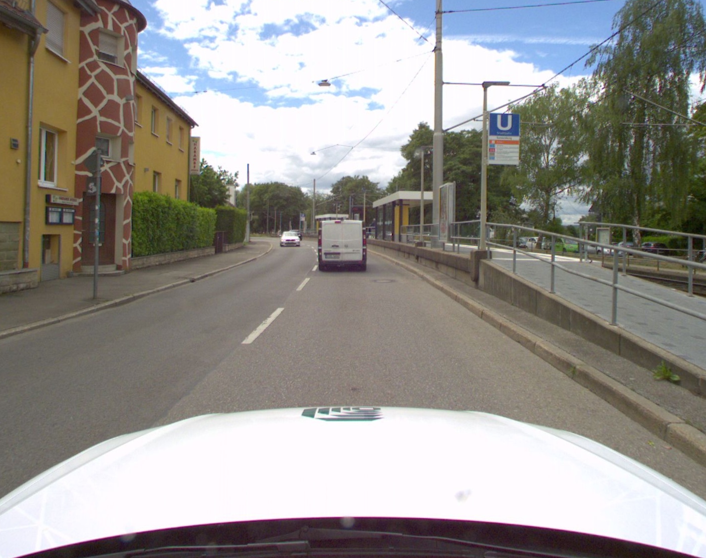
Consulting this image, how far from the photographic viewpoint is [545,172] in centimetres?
3848

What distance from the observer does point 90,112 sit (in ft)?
43.2

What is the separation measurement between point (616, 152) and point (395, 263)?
13715mm

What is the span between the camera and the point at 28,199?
36.5ft

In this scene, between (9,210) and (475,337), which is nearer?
(475,337)

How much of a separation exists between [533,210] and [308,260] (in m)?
20.6

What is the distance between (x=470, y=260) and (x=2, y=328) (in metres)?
9.33

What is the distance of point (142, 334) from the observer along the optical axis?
7.21m

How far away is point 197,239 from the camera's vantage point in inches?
944

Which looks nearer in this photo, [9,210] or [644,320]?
[644,320]

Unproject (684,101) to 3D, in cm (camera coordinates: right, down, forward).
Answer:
(1648, -875, 2387)

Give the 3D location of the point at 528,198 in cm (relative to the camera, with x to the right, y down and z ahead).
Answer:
(1415, -652, 3927)

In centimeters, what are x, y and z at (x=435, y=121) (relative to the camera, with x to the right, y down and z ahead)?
(322, -610, 1854)

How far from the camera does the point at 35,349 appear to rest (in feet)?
20.7

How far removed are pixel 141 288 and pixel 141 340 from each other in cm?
592

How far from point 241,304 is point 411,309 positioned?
342 cm

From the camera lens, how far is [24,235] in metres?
11.2

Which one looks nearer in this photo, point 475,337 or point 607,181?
point 475,337

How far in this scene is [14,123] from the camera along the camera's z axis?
10.6 meters

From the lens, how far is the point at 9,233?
1086 cm

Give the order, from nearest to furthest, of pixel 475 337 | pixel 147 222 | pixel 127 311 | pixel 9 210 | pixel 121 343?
pixel 121 343, pixel 475 337, pixel 127 311, pixel 9 210, pixel 147 222

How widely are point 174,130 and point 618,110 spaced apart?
24.6 metres

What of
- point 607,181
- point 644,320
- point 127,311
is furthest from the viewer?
point 607,181
